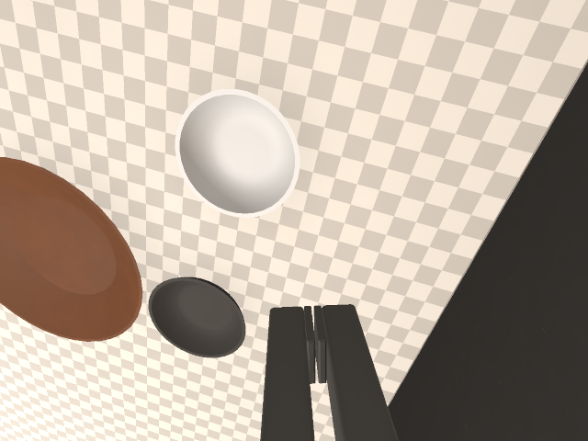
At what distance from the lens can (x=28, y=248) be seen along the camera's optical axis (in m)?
0.295

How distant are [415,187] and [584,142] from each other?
0.650 meters

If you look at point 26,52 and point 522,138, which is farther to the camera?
point 26,52

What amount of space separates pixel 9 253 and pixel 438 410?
3.278ft

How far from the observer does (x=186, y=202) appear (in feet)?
0.807

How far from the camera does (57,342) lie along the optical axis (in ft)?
1.171

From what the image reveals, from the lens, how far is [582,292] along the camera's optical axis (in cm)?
53.7

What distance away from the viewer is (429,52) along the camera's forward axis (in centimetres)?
17.5

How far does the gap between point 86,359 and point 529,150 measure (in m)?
0.449

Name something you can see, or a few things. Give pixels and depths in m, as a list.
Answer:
- bowl (237, 152): 0.217 m
- plate (62, 257): 0.292 m

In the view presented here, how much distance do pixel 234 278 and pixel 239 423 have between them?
0.645 feet

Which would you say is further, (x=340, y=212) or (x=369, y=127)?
(x=340, y=212)

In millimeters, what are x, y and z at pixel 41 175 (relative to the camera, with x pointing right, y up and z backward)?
(-183, 32, -236)

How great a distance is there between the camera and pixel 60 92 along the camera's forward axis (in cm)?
22.6

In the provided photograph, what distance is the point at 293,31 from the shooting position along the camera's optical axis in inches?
7.20

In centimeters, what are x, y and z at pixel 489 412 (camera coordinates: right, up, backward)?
(40.8, -40.2, -67.9)

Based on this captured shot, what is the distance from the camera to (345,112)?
0.644 ft

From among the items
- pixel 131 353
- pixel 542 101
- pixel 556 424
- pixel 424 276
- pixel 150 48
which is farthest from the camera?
pixel 556 424
